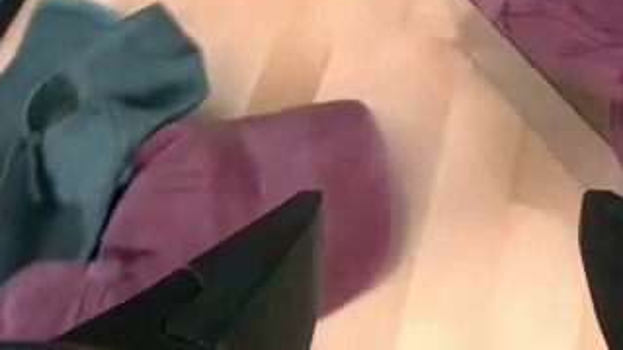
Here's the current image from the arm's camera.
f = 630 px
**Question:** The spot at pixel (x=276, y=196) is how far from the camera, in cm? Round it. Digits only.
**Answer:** 37

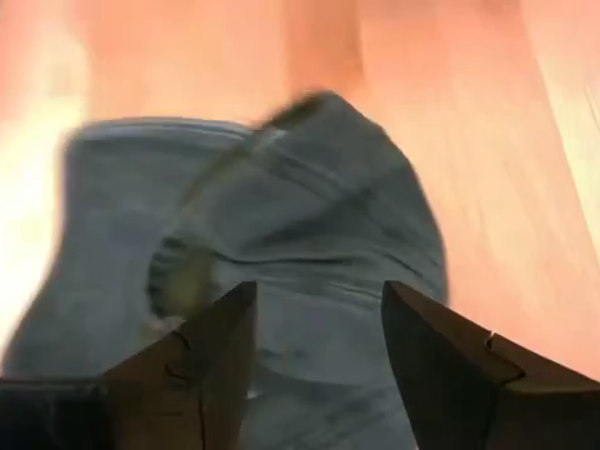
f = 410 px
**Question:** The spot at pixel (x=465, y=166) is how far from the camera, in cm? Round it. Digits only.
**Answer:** 22

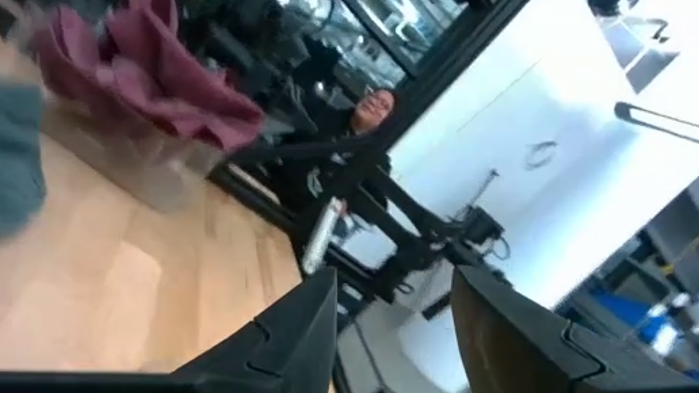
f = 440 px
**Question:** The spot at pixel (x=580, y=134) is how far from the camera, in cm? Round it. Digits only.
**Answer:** 332

